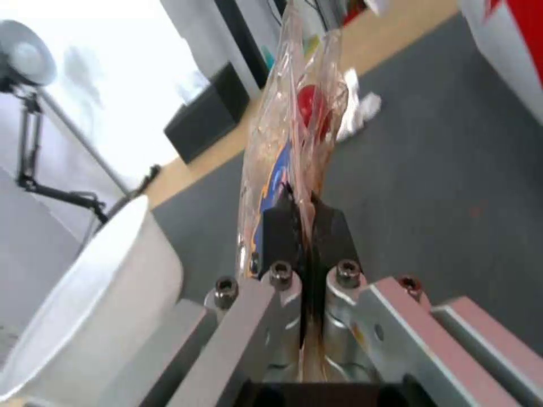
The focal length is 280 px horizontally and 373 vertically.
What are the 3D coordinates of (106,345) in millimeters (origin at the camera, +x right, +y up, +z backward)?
(-183, -119, -304)

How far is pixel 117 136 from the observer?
37.41 inches

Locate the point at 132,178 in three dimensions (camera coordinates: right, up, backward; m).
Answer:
(-0.526, 0.068, -1.039)

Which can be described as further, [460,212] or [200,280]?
[200,280]

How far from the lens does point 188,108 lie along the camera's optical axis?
2.365 ft

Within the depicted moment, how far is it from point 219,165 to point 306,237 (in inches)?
20.58

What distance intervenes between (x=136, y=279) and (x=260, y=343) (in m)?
0.297

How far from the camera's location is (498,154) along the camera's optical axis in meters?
0.213

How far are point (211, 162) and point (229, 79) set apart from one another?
0.188 meters

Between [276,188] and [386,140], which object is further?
[386,140]

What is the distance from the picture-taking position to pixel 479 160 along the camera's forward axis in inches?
8.68

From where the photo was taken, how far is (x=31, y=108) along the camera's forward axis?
81.4cm

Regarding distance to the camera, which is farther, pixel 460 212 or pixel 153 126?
pixel 153 126

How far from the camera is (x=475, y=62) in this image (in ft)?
0.954

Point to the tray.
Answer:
(289, 146)

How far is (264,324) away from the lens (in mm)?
77

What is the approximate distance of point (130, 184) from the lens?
1.055 m

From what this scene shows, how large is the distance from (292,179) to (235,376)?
8.7cm
